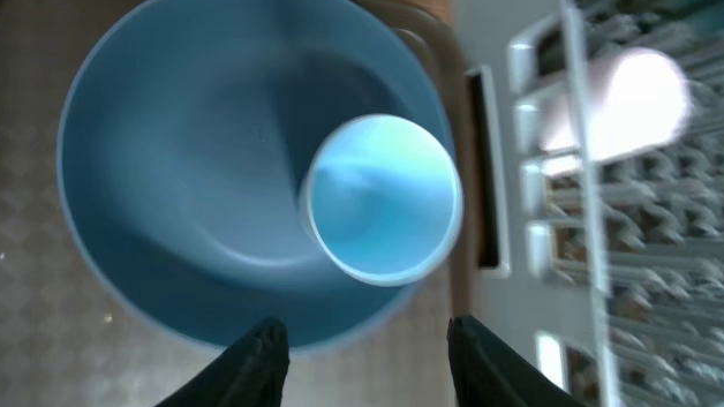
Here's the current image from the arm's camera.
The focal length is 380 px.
<question>which is nearer, the point at (204,215) or the point at (710,34)</question>
<answer>The point at (204,215)</answer>
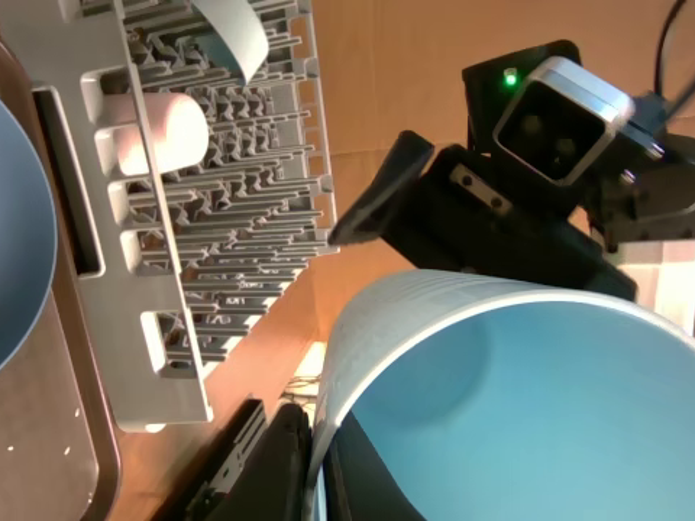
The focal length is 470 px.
<question>which is nearer, the point at (533,359) or the point at (54,58)</question>
<answer>The point at (533,359)</answer>
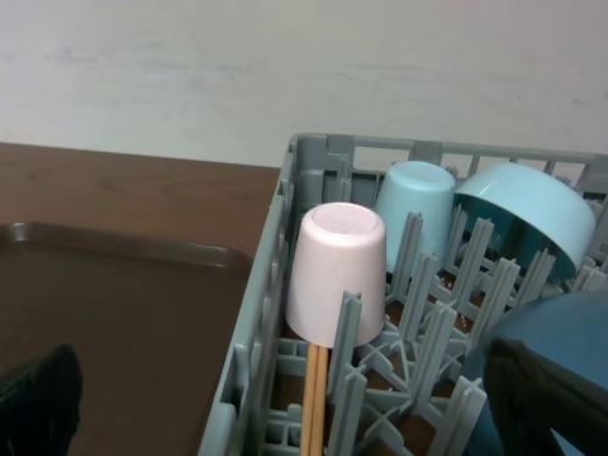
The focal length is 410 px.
<question>which is nearer, the point at (528,408) or the point at (404,231)</question>
<answer>The point at (528,408)</answer>
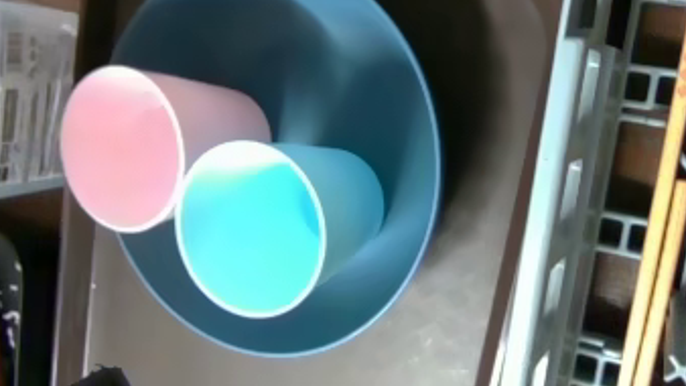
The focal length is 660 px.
<question>which is nearer, the point at (402,102) or the point at (664,376)</question>
<answer>The point at (664,376)</answer>
